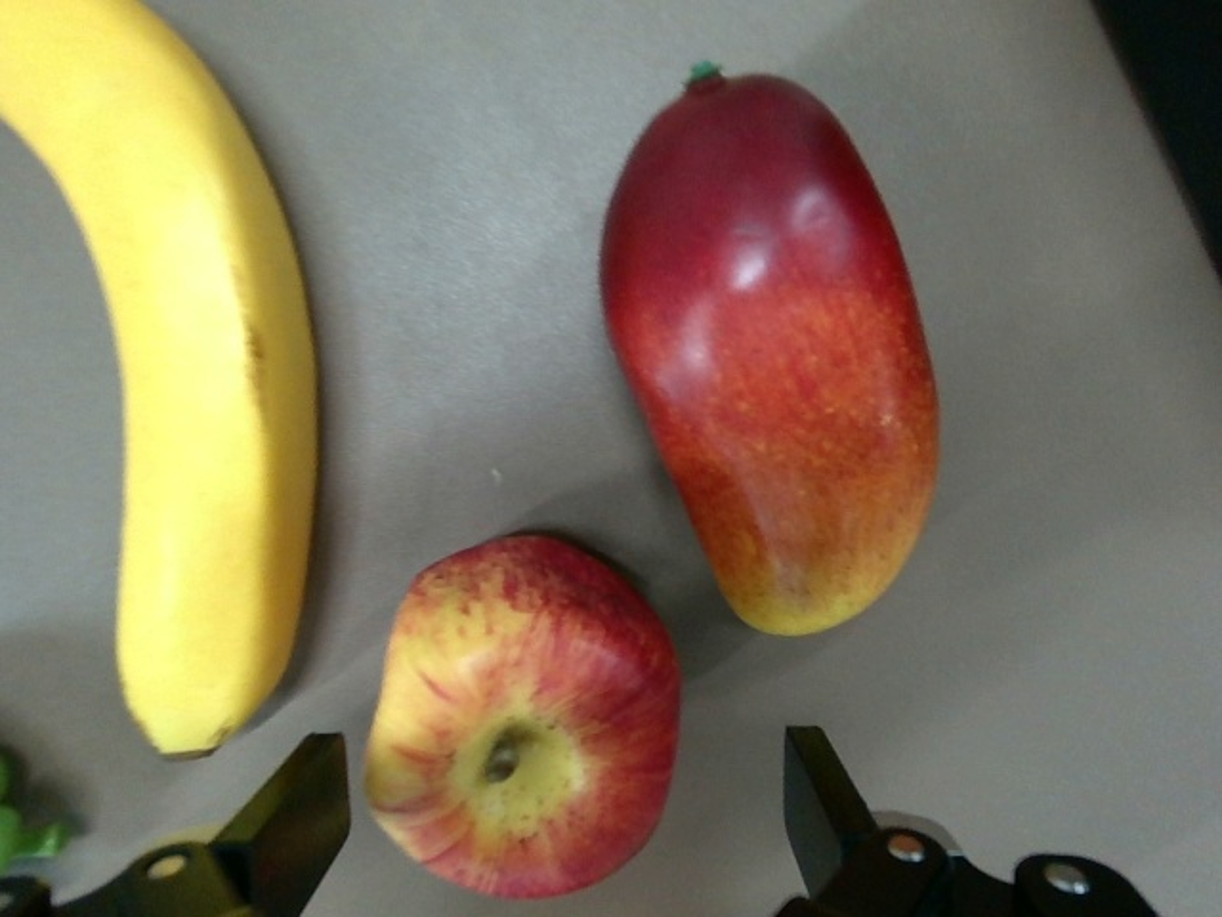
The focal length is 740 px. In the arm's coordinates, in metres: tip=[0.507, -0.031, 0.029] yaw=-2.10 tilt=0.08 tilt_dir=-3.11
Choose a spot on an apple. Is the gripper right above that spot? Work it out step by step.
Apple: pixel (524, 736)
Where the gripper would land: (570, 746)
Gap right in the picture ≈ -0.008 m
Gap up in the picture ≈ 0.014 m
Picture right, in the arm's axes = (cos(yaw), sin(yaw)) = (cos(-2.10), sin(-2.10)) = (-0.505, -0.863)
Picture up, in the arm's axes = (-sin(yaw), cos(yaw)) = (0.863, -0.505)
Move = gap right × picture right + gap up × picture up = -0.008 × (-0.505, -0.863) + 0.014 × (0.863, -0.505) = (0.016, 0.000) m
Goal = tip + move = (0.507, -0.031) + (0.016, 0.000) = (0.523, -0.031) m
Distance to move = √(0.016² + 0.000²) = 0.016 m
Lined up (within 0.02 m)? 0.016 < 0.02, so yes
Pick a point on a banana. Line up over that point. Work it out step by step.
Banana: pixel (146, 148)
Where the gripper would land: (570, 746)
Gap right in the picture ≈ -0.080 m
Gap up in the picture ≈ 0.128 m
Picture right, in the arm's axes = (cos(yaw), sin(yaw)) = (cos(-2.10), sin(-2.10)) = (-0.505, -0.863)
Picture up, in the arm's axes = (-sin(yaw), cos(yaw)) = (0.863, -0.505)
Move = gap right × picture right + gap up × picture up = -0.080 × (-0.505, -0.863) + 0.128 × (0.863, -0.505) = (0.151, 0.004) m
Goal = tip + move = (0.507, -0.031) + (0.151, 0.004) = (0.658, -0.027) m
Distance to move = √(0.151² + 0.004²) = 0.151 m
Lined up to begin with (within 0.02 m)? 0.151 ≥ 0.02, so no
